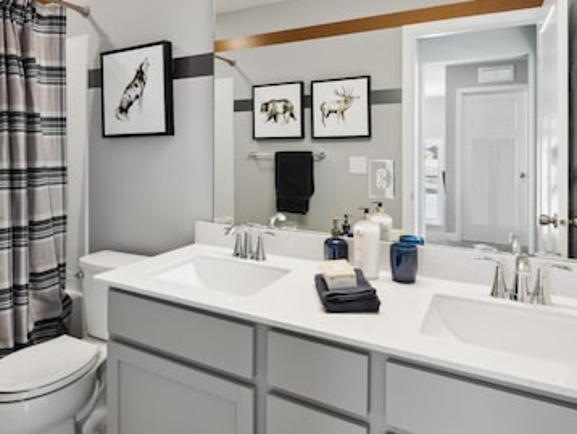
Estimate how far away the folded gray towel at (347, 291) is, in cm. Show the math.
Edges: (316, 290), (376, 290)
True size ≈ 16.8 cm
Size in pixels = 376 − 316 = 60 px
Focal length ≈ 430 px
Distance = focal length × true size / size in pixels = 430 × 16.8 / 60 = 120.4 cm
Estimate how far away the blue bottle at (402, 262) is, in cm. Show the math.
Edges: (404, 236), (403, 283)
True size ≈ 15.9 cm
Size in pixels = √((404 − 403)² + (283 − 236)²) = 47 px
Distance = focal length × true size / size in pixels = 430 × 15.9 / 47 = 145.5 cm
